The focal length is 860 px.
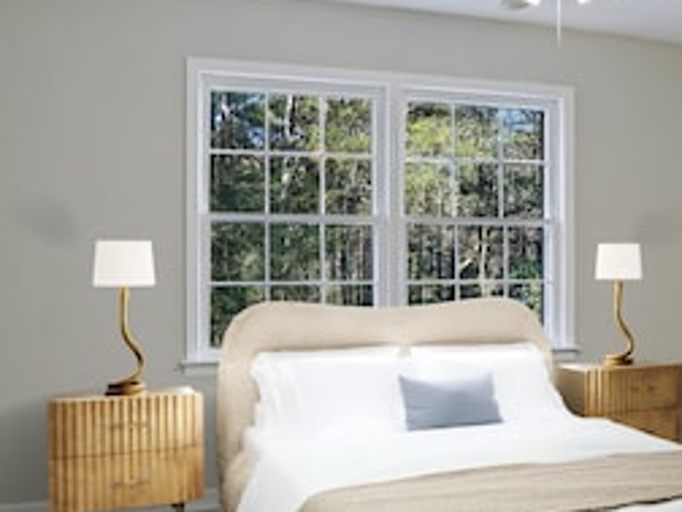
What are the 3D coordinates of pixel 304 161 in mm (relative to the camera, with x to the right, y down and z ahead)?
(-176, -517, 4830)

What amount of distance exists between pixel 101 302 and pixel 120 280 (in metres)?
0.61

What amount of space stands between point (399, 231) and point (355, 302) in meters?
0.46

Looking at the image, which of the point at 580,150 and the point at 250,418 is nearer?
the point at 250,418

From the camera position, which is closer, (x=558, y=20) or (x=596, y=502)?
(x=596, y=502)

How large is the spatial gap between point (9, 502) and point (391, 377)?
6.44ft

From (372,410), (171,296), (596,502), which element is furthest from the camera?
(171,296)

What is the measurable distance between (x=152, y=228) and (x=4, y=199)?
68 centimetres

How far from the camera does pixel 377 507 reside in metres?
2.58

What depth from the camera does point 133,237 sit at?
178 inches

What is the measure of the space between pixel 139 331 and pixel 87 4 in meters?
1.64

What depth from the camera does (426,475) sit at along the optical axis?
2.93m

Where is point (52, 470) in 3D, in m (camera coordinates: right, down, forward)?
(-1.23, 0.94, 3.96)

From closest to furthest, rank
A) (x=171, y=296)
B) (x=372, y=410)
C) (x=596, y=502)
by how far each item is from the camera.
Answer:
(x=596, y=502)
(x=372, y=410)
(x=171, y=296)

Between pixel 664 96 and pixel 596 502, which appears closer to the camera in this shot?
pixel 596 502

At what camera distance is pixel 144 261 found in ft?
13.2

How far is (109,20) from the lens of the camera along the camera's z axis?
4551mm

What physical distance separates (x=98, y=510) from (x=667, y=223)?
11.9 feet

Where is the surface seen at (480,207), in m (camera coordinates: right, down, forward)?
(0.84, -0.29, 5.04)

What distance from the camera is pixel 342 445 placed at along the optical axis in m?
3.43

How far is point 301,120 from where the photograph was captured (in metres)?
4.84

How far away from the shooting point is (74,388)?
448 centimetres

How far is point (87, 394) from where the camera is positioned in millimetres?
4465
